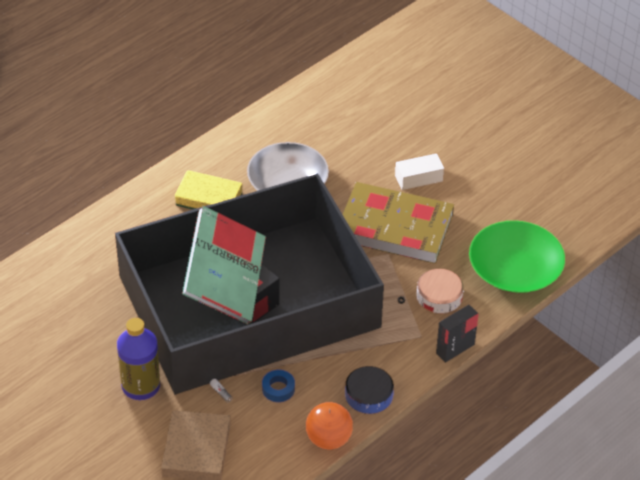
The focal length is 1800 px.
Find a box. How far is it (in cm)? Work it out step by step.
Pixel: (457, 333)
Edge pixels: (437, 345), (477, 321)
Span in the image = √((477 - 437)² + (345 - 321)²) = 47 px
Real span ≈ 8.4 cm
Depth = focal length · real span / span in the image = 1800 · 8.4 / 47 = 321.7 cm
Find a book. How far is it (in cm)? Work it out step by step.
Pixel: (398, 221)
Edge pixels: (344, 210), (445, 234)
Span in the image = √((445 - 344)² + (234 - 210)²) = 104 px
Real span ≈ 19.7 cm
Depth = focal length · real span / span in the image = 1800 · 19.7 / 104 = 341.0 cm
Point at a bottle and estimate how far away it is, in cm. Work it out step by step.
Pixel: (138, 361)
Edge pixels: (118, 360), (157, 357)
Span in the image = √((157 - 118)² + (360 - 357)²) = 39 px
Real span ≈ 6.7 cm
Depth = focal length · real span / span in the image = 1800 · 6.7 / 39 = 309.2 cm
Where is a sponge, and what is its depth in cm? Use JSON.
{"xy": [205, 190], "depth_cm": 347.1}
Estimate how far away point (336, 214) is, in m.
3.32
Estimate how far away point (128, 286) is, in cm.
329.3
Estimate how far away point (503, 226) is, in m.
3.42
